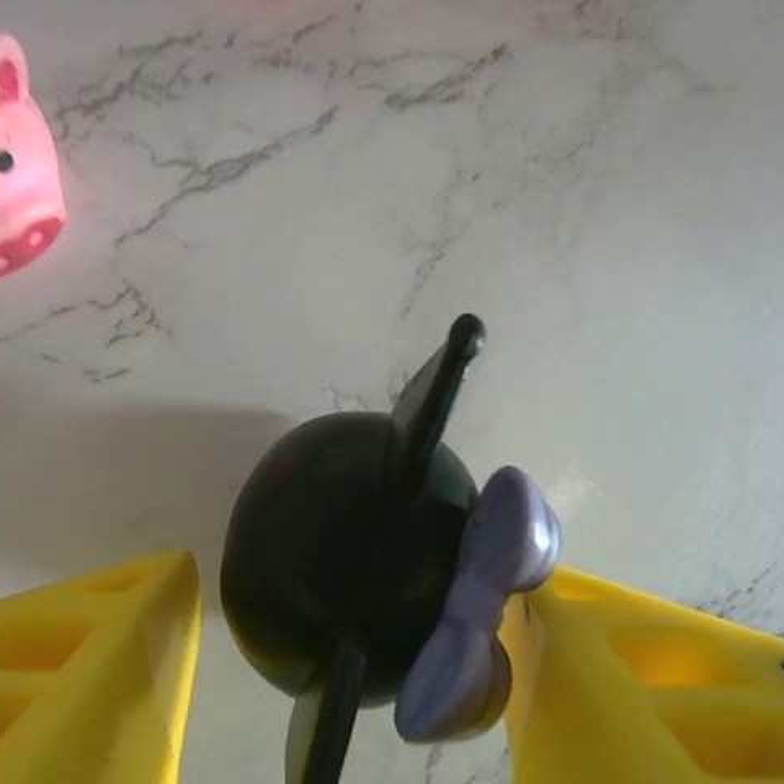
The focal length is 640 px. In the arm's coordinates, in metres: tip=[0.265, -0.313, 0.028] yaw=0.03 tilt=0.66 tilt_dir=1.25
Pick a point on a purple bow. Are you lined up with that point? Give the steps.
Purple bow: pixel (459, 681)
Spot straight below the gripper: (348, 588)
Offset right in the picture ≈ 0.004 m
Offset up in the picture ≈ -0.003 m
Picture right, in the arm's axes = (cos(yaw), sin(yaw)) = (cos(0.03), sin(0.03)) = (1.000, 0.030)
Picture up, in the arm's axes = (-sin(yaw), cos(yaw)) = (-0.030, 1.000)
Move = offset right * picture right + offset up * picture up = 0.004 * (1.000, 0.030) + (-0.003) * (-0.030, 1.000) = (0.004, -0.003) m
Target = tip + move = (0.265, -0.313) + (0.004, -0.003) = (0.269, -0.316) m
Distance to move = sqrt(0.004^2 + (-0.003)^2) = 0.005 m
Lined up (within 0.02 m)? 0.005 < 0.02, so yes
